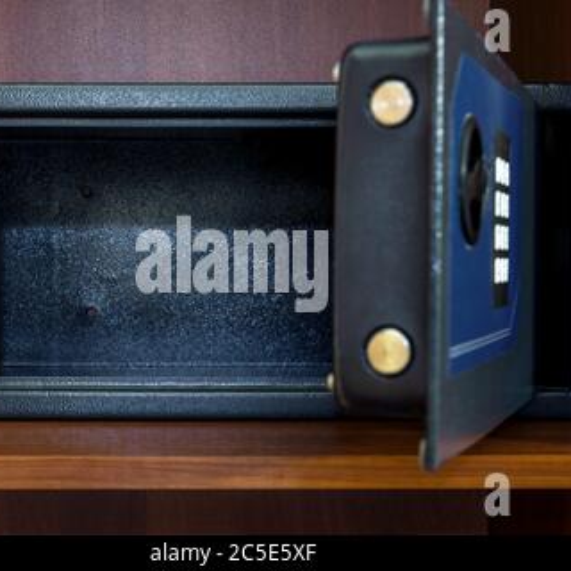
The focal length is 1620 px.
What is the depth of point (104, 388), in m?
0.885
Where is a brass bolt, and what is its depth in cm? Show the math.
Position in the image: (391, 102)
Edges: (382, 125), (400, 81)
Size in pixels = √((400 − 382)² + (125 − 81)²) = 48 px
True size ≈ 2.1 cm
Depth = focal length × true size ÷ size in pixels = 1620 × 2.1 ÷ 48 = 70.9 cm
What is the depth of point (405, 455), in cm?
78.7
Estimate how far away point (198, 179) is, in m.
1.024
